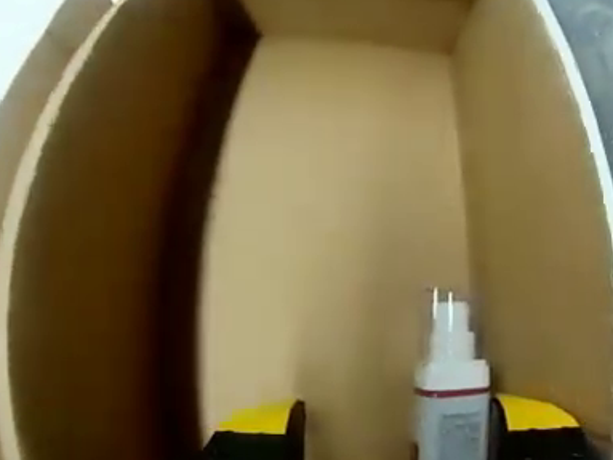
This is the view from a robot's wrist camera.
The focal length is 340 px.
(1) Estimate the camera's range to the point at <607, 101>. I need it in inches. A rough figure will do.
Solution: 7 inches
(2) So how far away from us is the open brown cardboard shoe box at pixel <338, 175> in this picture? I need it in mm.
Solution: 161 millimetres
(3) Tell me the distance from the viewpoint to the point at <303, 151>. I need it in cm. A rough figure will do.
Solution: 17 centimetres
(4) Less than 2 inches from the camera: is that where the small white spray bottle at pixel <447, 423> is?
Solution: no
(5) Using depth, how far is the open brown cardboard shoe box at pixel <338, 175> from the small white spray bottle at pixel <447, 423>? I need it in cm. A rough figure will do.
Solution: 12 centimetres
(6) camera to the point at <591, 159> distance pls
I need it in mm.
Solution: 66 millimetres
